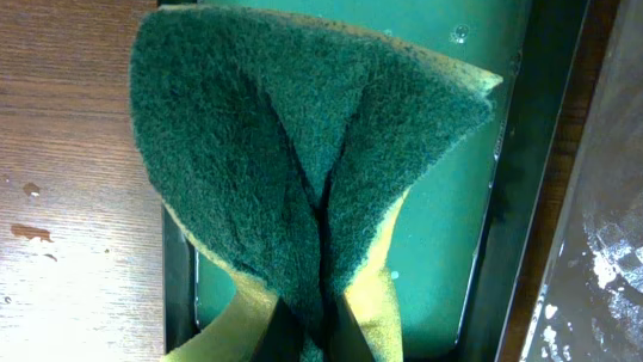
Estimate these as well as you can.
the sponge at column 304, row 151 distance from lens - 8cm
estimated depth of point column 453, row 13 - 20cm
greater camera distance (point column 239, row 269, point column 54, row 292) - Point column 54, row 292
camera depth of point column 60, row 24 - 21cm
